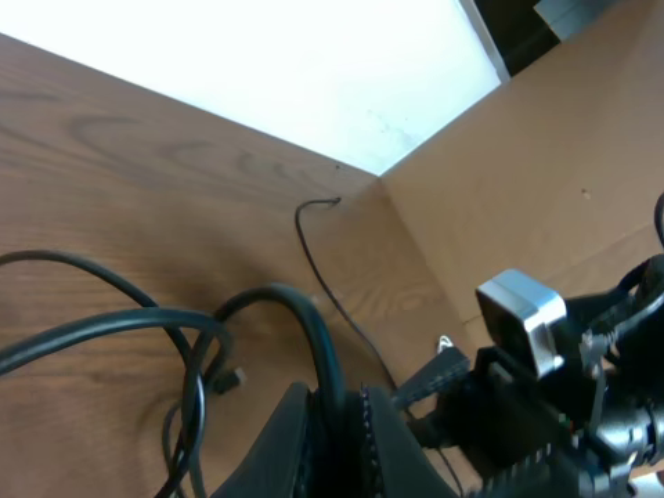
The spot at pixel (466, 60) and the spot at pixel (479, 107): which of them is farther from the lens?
spot at pixel (479, 107)
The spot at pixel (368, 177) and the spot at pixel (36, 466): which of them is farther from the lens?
spot at pixel (368, 177)
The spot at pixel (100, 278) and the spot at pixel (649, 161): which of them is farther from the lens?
spot at pixel (649, 161)
